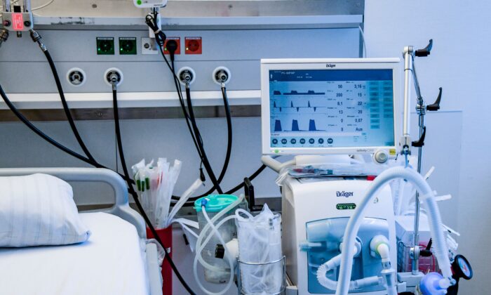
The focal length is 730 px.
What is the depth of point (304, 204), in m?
2.115
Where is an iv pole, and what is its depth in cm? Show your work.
Position in the image: (421, 126)
Edge pixels: (413, 48), (415, 273)
Apparent span = √((415 - 413)² + (273 - 48)²) = 225 px
Real span ≈ 62.9 cm
Distance = focal length × real span / apparent span = 730 × 62.9 / 225 = 204.1 cm
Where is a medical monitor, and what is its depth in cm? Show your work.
Position in the image: (330, 106)
Edge pixels: (261, 109), (397, 103)
Apparent span = √((397 - 261)² + (109 - 103)²) = 136 px
Real span ≈ 42.1 cm
Distance = focal length × real span / apparent span = 730 × 42.1 / 136 = 226.0 cm
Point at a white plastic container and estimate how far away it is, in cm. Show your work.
Position in the image: (214, 241)
Edge pixels: (217, 194), (217, 283)
Apparent span = 283 - 194 = 89 px
Real span ≈ 28.0 cm
Distance = focal length × real span / apparent span = 730 × 28.0 / 89 = 229.7 cm
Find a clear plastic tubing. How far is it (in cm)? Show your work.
Position in the image: (210, 235)
Edge pixels: (199, 262), (241, 194)
Apparent span = √((241 - 199)² + (262 - 194)²) = 80 px
Real span ≈ 24.1 cm
Distance = focal length × real span / apparent span = 730 × 24.1 / 80 = 219.9 cm
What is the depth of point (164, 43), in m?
2.561
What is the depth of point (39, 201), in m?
2.083
